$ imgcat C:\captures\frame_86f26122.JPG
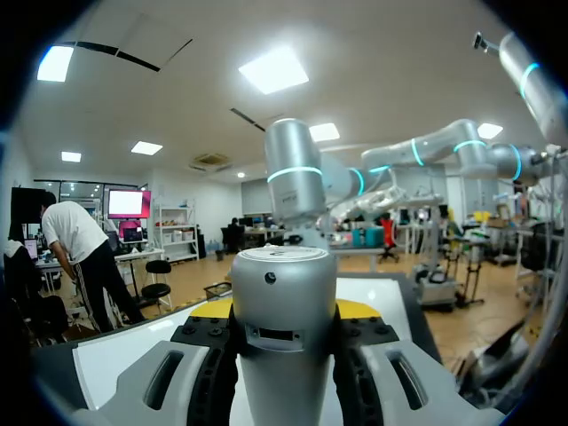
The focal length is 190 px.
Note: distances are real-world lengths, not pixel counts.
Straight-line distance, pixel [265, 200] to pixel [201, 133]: 10.5ft.
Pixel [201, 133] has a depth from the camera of 9.3ft.
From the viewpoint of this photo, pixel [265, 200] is 19.0ft away.
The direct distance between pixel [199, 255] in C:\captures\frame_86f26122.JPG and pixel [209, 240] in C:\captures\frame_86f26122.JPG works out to 1.9ft.
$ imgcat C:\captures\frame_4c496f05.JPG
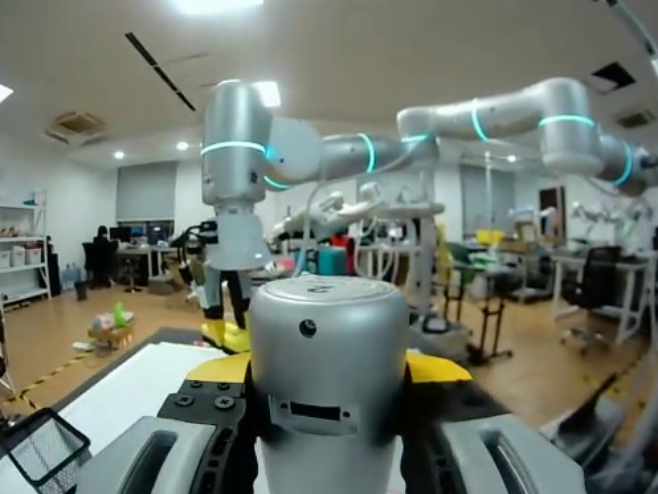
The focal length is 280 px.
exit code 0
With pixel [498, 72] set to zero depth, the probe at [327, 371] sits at -6.5ft.
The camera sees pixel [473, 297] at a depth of 11.7ft.
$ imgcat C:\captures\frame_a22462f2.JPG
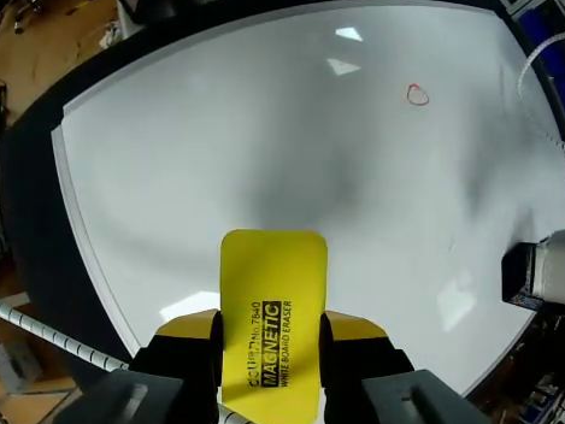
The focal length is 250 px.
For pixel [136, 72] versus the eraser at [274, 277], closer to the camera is the eraser at [274, 277].
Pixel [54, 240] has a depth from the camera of 0.6ft.
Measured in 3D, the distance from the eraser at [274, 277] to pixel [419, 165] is 0.7ft.
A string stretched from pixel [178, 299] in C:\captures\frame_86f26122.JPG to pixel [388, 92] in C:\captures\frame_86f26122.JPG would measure 13.2ft.
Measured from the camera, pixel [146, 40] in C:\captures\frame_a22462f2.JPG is 0.7ft away.
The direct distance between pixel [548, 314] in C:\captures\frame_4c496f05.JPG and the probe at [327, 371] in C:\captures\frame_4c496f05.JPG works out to 12.1ft.
